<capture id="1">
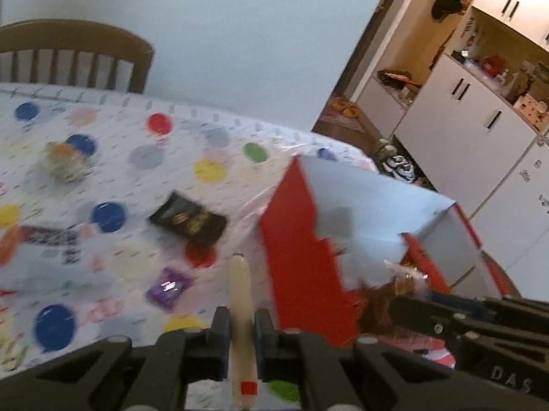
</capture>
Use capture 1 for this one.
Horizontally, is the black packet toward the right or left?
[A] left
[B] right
A
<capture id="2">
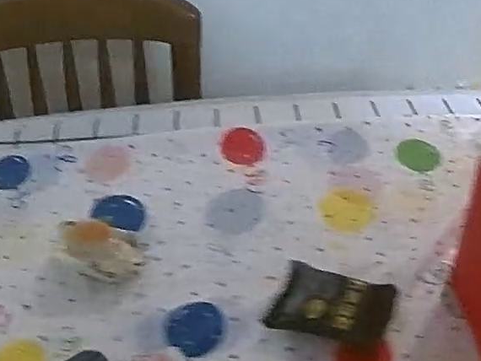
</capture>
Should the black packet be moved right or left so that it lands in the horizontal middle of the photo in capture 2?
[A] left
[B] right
A
